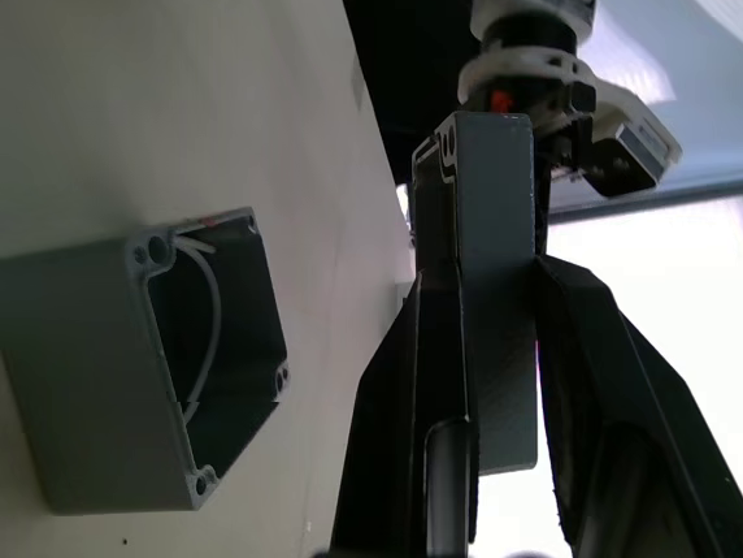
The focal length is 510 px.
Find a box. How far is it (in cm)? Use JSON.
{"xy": [163, 362], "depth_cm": 12.8}
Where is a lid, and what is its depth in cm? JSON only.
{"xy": [498, 285], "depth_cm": 9.9}
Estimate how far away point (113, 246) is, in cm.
13.0
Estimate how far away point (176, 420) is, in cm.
13.1
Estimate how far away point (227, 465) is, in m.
0.147
